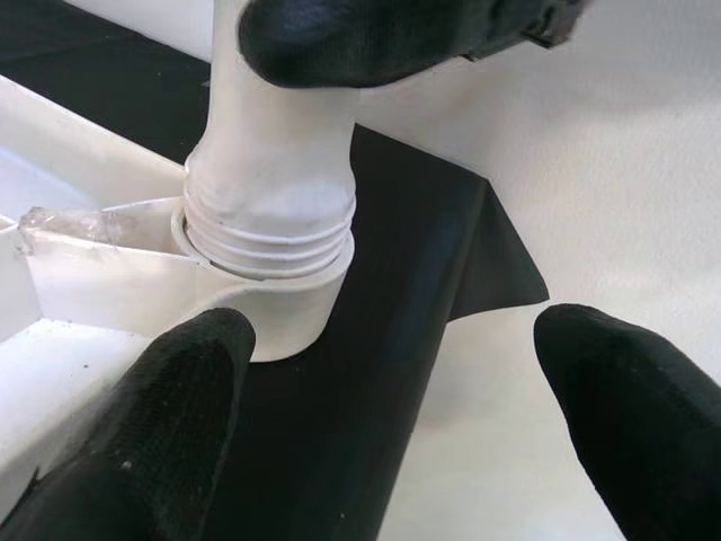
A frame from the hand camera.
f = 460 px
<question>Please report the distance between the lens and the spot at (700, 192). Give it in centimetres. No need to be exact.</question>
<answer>The distance between the lens and the spot at (700, 192) is 30 centimetres.</answer>
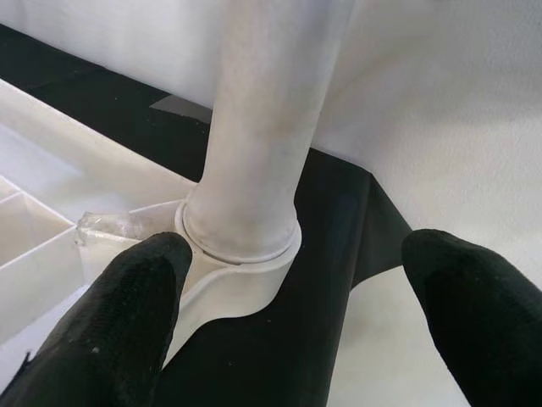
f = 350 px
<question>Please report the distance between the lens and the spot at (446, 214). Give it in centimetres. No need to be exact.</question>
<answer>The distance between the lens and the spot at (446, 214) is 36 centimetres.</answer>
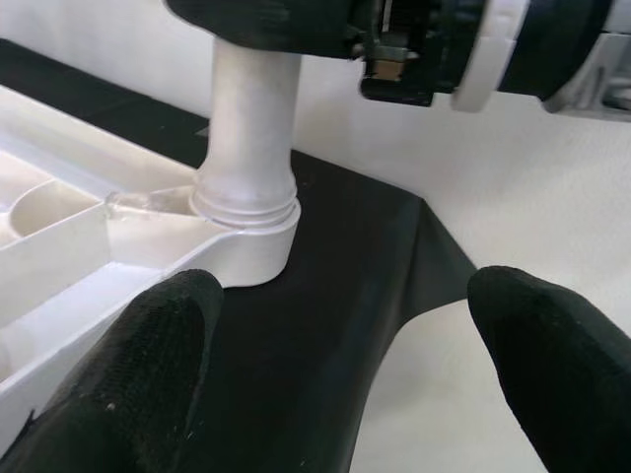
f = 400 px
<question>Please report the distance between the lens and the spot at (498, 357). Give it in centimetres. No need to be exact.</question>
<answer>The distance between the lens and the spot at (498, 357) is 9 centimetres.</answer>
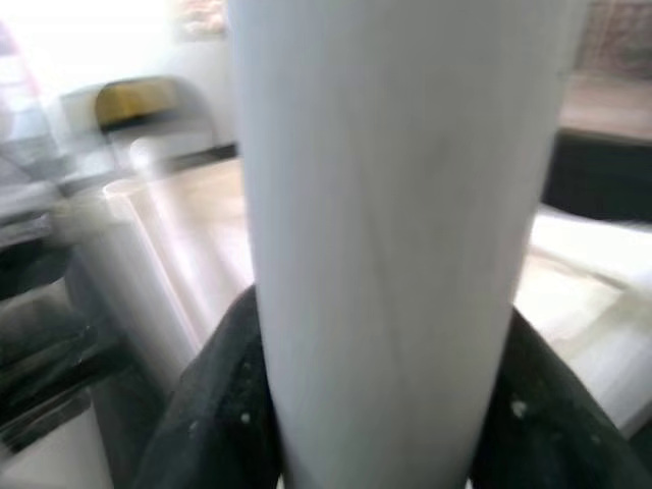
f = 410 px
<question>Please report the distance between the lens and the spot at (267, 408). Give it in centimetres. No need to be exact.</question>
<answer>The distance between the lens and the spot at (267, 408) is 6 centimetres.</answer>
